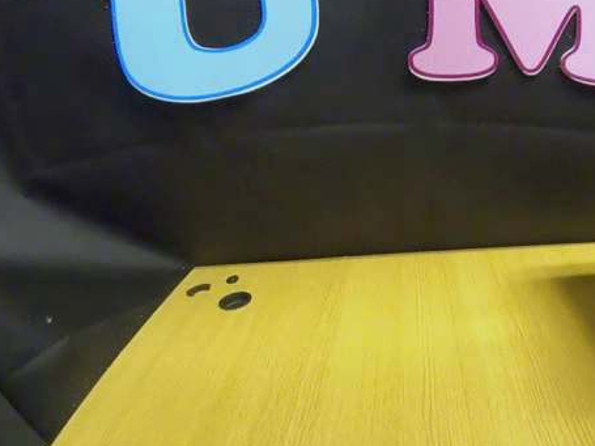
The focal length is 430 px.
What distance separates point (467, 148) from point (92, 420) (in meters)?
0.636

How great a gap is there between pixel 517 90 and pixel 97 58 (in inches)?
23.65

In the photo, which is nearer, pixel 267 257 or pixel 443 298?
pixel 443 298

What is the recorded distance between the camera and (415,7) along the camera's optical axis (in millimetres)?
455

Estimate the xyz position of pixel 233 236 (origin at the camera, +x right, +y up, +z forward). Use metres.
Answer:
(-0.108, -0.023, 0.699)

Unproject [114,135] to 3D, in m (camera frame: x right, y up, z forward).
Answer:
(-0.292, 0.163, 0.608)

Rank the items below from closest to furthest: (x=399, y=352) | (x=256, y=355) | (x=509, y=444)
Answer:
1. (x=509, y=444)
2. (x=399, y=352)
3. (x=256, y=355)

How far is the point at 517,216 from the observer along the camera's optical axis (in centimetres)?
58.6

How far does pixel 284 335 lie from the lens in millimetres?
531

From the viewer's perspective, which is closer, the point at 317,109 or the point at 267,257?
the point at 317,109

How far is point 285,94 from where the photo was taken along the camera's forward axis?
0.545 meters

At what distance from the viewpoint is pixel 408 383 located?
0.396 metres

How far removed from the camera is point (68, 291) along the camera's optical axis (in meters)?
0.706

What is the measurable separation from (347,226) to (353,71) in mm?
275

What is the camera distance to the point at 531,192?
56.2cm

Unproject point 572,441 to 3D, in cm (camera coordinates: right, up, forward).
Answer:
(23.5, -21.4, 25.9)

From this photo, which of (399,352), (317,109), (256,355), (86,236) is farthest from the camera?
(86,236)

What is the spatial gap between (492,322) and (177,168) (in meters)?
0.519

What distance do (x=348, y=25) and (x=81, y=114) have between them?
425 millimetres

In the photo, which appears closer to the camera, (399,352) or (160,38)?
(399,352)

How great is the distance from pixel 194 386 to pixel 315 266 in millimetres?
341

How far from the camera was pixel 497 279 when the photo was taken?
1.841 ft

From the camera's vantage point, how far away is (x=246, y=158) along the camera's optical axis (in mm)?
610
